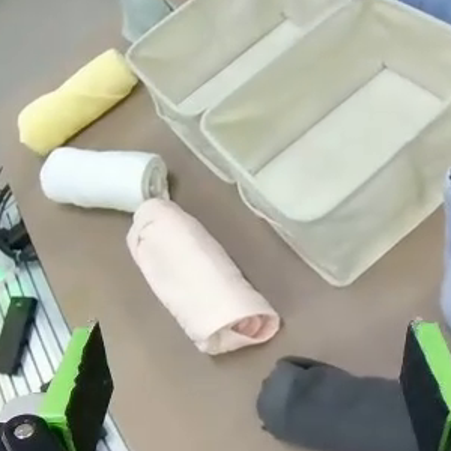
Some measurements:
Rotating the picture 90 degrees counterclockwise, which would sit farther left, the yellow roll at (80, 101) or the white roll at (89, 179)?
the yellow roll
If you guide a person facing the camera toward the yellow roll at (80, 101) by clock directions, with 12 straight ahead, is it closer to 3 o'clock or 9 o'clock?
3 o'clock
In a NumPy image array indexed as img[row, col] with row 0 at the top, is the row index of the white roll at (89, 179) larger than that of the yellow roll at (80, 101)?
yes
